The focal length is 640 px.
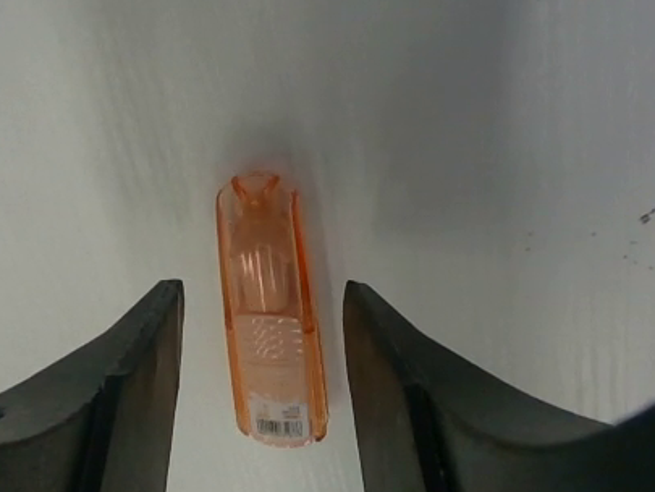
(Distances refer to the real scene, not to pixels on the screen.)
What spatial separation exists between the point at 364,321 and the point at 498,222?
64mm

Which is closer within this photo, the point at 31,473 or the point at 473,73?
the point at 31,473

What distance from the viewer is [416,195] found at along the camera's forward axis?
16.0 cm

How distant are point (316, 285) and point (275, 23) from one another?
7.1cm

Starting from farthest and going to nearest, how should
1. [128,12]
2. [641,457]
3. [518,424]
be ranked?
[128,12]
[518,424]
[641,457]

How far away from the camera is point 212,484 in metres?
0.22

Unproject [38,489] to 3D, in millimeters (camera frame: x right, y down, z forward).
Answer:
(-25, 21, 54)

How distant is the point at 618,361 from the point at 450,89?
9.6cm

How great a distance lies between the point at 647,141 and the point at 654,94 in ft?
0.04

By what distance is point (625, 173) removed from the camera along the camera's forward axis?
0.16m

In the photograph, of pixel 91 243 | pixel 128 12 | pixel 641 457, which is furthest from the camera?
pixel 91 243

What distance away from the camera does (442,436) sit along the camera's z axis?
68mm

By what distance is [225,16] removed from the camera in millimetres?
137

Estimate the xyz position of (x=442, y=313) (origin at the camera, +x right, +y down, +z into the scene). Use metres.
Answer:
(0.031, 0.018, 0.179)

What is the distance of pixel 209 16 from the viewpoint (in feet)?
0.45

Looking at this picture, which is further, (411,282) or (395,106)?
(411,282)

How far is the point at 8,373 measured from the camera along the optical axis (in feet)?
0.64

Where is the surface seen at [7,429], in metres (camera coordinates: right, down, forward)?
(-0.032, 0.018, 0.061)

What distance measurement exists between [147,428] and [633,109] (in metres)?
0.12

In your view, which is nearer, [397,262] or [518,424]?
[518,424]

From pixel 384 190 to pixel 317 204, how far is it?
17mm

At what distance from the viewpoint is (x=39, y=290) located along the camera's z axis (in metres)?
0.18

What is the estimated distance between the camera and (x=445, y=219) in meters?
0.16
